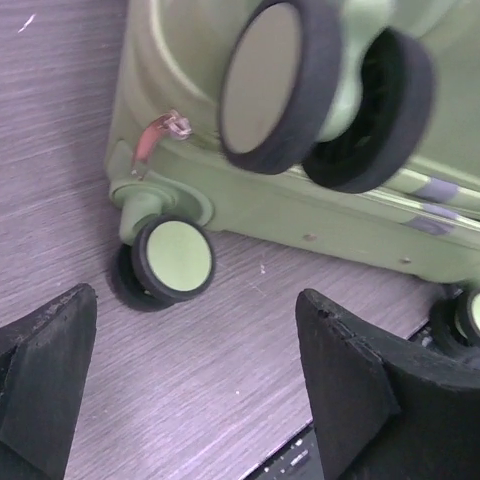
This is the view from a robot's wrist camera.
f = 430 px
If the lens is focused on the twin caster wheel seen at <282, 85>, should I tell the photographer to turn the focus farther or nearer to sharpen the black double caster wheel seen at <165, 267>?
farther
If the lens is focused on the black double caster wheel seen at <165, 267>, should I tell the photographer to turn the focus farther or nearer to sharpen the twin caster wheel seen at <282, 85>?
nearer
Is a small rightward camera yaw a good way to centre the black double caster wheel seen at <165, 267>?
no
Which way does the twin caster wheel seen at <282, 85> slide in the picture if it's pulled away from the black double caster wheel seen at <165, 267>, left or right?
right
